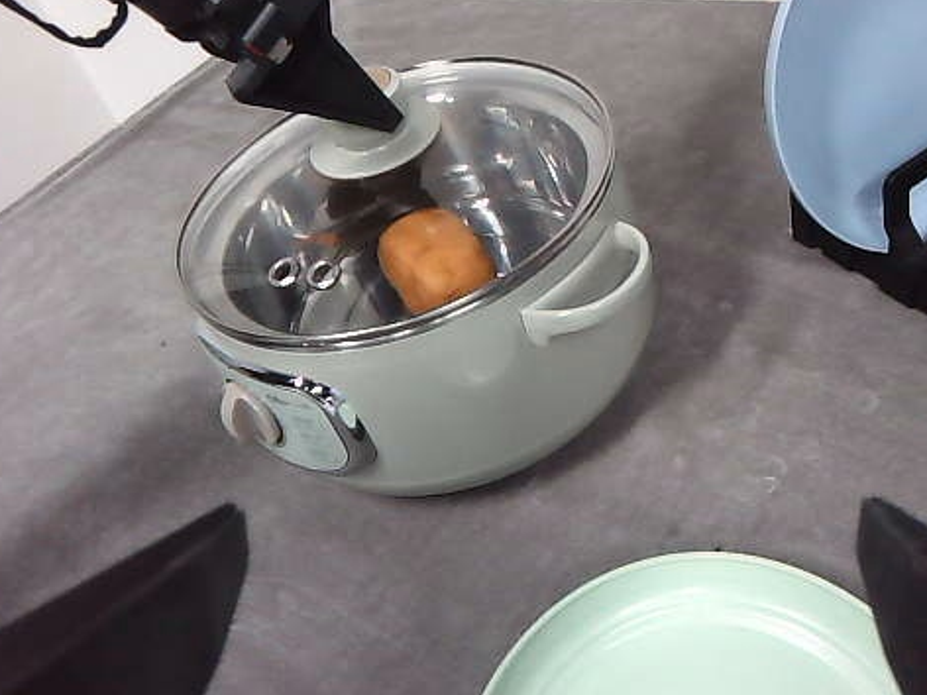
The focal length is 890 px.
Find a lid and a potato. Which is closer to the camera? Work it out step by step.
Lid: at (440, 193), depth ≈ 55.6 cm
Potato: at (435, 260), depth ≈ 48.6 cm
Depths: 48.6 < 55.6
Answer: potato
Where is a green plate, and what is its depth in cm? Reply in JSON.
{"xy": [694, 684], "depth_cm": 38.0}
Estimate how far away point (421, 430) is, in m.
0.426
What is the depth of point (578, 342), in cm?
42.6
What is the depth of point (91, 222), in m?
0.799
